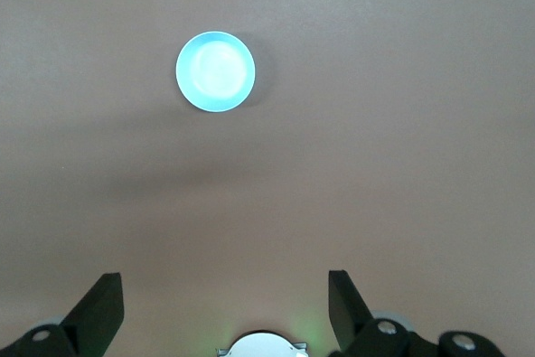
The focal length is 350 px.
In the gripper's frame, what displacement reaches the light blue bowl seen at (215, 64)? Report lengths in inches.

Left by 1.5 inches, up by 5.9 inches and forward by 16.4 inches.

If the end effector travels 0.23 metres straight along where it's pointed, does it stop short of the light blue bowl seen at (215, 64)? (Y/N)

Y.

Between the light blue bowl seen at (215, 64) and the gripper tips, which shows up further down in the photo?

The gripper tips.

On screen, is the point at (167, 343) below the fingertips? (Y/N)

Y.

